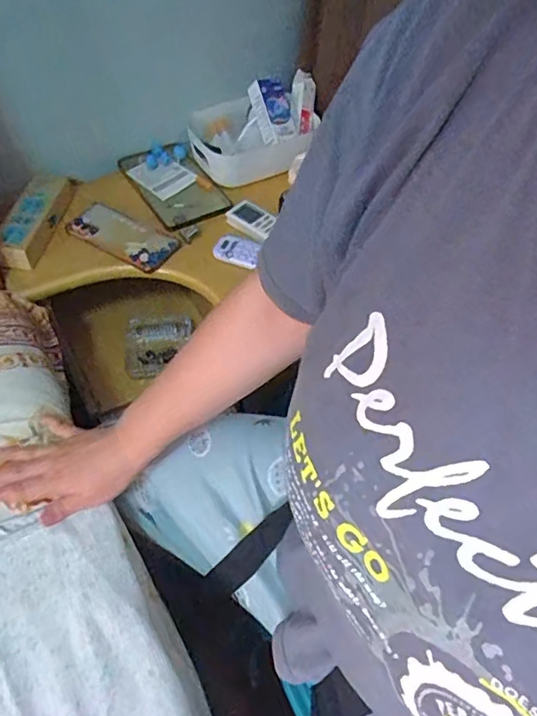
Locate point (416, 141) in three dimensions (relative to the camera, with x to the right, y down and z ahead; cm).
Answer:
(6.5, -9.6, 23.6)

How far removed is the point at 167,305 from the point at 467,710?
813mm

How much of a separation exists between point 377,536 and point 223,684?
62.7 cm

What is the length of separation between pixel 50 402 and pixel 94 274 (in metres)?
0.242

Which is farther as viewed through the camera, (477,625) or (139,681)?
(139,681)

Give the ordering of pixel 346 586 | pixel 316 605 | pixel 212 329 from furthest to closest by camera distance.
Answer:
1. pixel 212 329
2. pixel 316 605
3. pixel 346 586

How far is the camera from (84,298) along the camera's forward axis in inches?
35.45

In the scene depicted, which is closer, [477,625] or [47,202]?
[477,625]

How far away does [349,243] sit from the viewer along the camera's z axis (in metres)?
0.281

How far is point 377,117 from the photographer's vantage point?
0.254 meters

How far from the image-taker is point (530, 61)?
0.654 ft

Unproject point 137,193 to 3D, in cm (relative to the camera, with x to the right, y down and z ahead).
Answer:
(-20.8, -26.1, 84.5)

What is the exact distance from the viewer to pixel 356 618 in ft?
0.904

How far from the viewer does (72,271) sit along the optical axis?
0.761 metres

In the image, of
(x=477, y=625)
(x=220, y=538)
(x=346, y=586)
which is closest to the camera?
(x=477, y=625)

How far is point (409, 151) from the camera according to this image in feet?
0.782

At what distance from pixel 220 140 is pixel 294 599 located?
73.8 centimetres

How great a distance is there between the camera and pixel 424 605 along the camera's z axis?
0.766 ft

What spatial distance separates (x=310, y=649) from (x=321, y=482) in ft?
0.668

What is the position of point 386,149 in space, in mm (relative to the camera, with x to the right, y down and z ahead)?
(55, -98, 249)

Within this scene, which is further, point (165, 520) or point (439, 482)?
point (165, 520)

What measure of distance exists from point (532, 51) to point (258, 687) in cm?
81.4

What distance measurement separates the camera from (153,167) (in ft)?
2.961
